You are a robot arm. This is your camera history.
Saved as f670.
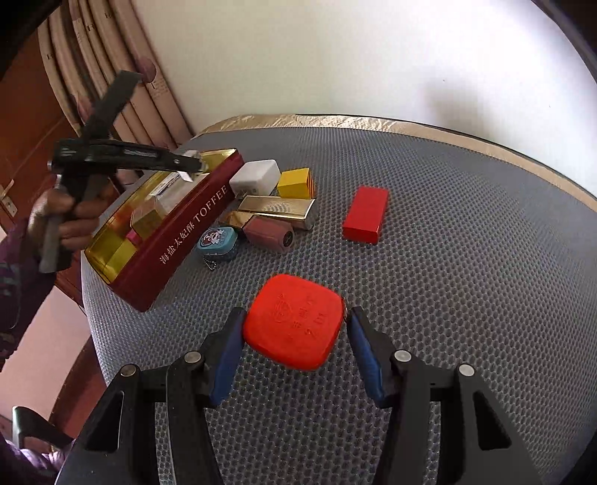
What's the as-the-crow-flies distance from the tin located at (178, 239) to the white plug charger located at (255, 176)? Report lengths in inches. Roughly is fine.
4 in.
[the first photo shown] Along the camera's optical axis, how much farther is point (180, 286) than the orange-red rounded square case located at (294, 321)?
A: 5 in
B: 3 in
A
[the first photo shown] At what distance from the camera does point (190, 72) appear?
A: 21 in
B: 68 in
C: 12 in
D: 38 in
A
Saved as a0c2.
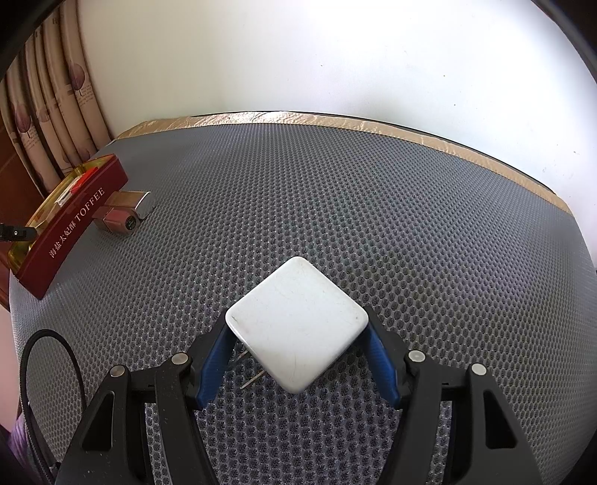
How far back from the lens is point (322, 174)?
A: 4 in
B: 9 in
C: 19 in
B
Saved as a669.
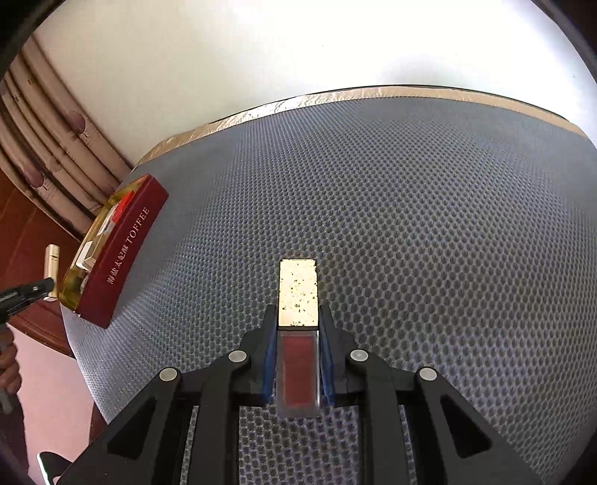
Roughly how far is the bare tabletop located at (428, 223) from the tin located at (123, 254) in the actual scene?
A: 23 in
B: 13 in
B
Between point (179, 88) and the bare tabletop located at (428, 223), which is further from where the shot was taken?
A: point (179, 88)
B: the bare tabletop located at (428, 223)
A
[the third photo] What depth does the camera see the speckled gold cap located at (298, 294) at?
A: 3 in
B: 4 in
B
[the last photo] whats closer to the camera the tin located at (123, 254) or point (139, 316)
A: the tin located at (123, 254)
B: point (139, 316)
B
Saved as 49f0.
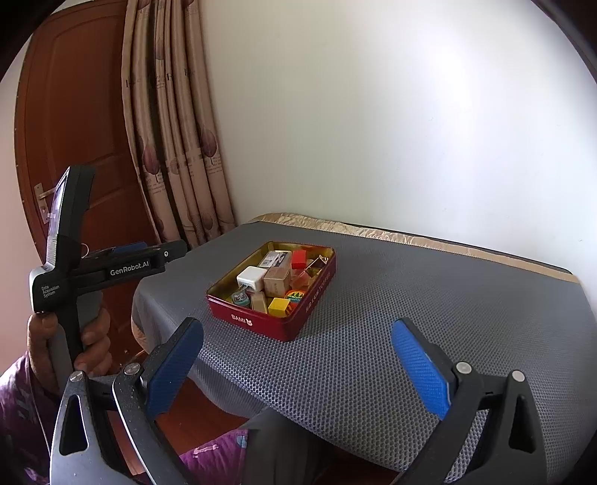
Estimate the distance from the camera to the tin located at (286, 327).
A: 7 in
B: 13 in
B
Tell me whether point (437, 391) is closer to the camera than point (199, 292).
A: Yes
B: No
A
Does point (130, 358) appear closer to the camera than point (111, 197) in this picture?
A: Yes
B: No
B
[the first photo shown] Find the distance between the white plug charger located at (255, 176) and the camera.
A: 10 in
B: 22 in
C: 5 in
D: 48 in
A
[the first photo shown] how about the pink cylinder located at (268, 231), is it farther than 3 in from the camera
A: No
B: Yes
B
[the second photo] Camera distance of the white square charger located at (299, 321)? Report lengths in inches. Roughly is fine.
4 in.
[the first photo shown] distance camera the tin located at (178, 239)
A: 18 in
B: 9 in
B
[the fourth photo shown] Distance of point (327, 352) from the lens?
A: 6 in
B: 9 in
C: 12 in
C
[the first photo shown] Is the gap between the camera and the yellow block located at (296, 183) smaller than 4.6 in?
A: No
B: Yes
A
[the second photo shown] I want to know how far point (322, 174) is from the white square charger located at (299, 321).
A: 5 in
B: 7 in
B
